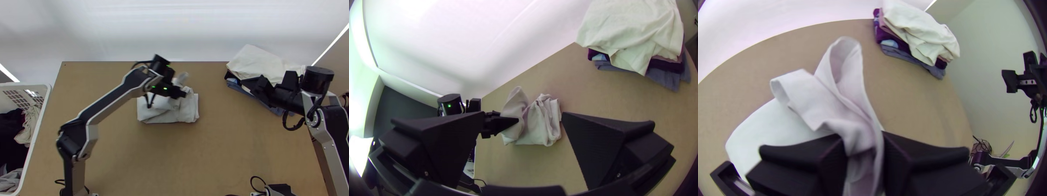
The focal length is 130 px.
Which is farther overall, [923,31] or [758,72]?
[923,31]

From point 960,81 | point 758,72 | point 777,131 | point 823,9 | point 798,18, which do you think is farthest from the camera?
point 960,81

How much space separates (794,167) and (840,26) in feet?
1.229

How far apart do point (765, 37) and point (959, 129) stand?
761 mm

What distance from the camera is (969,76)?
1.075 metres

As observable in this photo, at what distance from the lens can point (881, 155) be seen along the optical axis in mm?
85

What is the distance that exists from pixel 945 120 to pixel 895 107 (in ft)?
0.809

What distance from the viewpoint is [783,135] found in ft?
0.547

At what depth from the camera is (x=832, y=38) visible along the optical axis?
0.957ft

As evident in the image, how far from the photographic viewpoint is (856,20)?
35.7 cm

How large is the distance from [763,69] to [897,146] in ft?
0.929

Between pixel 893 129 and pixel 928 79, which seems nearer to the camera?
pixel 893 129

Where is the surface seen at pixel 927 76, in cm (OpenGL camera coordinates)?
(23.3, 8.6, -41.0)

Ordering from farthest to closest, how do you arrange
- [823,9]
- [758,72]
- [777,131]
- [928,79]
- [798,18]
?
[928,79] → [823,9] → [798,18] → [758,72] → [777,131]

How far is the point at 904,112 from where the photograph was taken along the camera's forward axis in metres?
0.310

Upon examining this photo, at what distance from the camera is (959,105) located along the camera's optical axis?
1.549 ft

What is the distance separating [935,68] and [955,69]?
1225mm

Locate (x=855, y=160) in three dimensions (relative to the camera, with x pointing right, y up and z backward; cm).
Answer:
(-0.7, -5.0, -9.5)

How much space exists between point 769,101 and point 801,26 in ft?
0.758

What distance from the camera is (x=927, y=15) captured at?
32.7cm

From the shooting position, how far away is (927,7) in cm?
59.3

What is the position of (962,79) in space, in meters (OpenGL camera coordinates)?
(1.212, 0.260, -1.174)

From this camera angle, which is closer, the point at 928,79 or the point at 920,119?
the point at 920,119
